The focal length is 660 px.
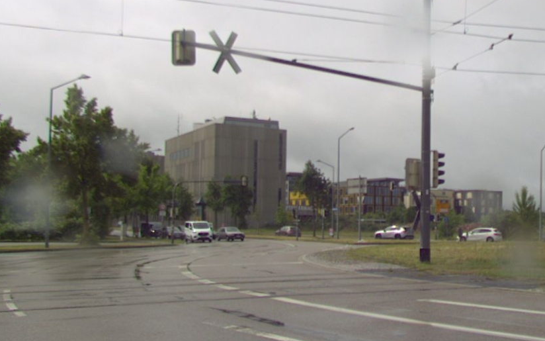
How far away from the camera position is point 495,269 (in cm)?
1844

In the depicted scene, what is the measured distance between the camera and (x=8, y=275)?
2068cm

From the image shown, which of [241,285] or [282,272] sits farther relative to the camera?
[282,272]

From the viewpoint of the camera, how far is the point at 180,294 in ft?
45.7

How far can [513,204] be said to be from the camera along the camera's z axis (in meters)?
75.5

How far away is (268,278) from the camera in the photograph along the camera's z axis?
56.6 feet

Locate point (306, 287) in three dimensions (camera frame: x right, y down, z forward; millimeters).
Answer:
(769, 2488, 14426)

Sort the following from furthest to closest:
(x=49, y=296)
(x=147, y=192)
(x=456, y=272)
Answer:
(x=147, y=192) → (x=456, y=272) → (x=49, y=296)

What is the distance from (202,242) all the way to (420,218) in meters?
46.4

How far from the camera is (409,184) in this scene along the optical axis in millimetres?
20249

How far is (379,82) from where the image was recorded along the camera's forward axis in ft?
65.1

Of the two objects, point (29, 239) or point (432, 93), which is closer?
point (432, 93)

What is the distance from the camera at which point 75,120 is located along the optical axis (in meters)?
44.9

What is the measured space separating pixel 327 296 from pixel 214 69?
27.0ft

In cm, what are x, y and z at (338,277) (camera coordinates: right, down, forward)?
(176, 274, 1713)

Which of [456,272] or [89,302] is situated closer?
[89,302]

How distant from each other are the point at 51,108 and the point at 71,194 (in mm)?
5439

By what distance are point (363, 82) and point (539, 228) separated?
2457 inches

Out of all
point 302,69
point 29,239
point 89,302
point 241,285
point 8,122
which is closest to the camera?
point 89,302

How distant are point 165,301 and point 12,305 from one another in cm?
271

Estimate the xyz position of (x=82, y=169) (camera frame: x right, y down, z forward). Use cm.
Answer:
(-1262, 3, 4666)

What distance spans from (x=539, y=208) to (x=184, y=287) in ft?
221

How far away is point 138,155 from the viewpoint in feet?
157
